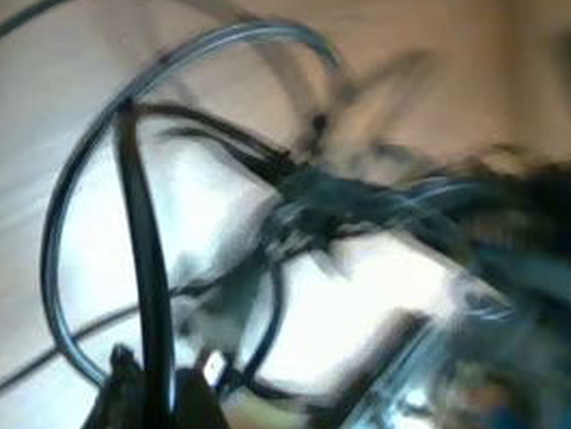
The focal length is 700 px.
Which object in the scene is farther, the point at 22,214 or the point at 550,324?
the point at 22,214

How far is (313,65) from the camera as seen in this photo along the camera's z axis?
21.86 inches

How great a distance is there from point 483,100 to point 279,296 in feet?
1.332

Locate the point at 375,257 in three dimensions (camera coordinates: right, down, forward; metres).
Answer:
(0.081, 0.039, 0.683)

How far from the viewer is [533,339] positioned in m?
0.317

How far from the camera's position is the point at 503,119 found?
892 millimetres

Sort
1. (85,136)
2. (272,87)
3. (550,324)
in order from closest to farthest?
(550,324) → (85,136) → (272,87)

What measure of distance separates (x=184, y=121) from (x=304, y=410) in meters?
0.297

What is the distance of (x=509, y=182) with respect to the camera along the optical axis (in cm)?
32.5

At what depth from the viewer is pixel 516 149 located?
939 mm

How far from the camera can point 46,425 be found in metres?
0.397

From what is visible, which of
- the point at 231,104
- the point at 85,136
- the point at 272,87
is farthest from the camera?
the point at 272,87

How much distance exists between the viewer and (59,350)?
396mm

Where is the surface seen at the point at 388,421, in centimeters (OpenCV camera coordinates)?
(9.0, 18.8, 68.0)

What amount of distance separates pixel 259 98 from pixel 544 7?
1.710 ft

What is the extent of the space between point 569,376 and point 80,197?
0.837 feet

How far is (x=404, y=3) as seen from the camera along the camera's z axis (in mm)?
658

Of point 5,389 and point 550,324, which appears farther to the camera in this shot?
point 5,389

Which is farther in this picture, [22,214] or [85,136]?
[85,136]

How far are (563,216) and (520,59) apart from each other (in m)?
0.656

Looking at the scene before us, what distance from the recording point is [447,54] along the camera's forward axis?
0.743 meters

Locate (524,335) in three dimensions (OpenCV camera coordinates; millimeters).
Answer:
(98, 50, 319)

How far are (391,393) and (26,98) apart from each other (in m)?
0.468
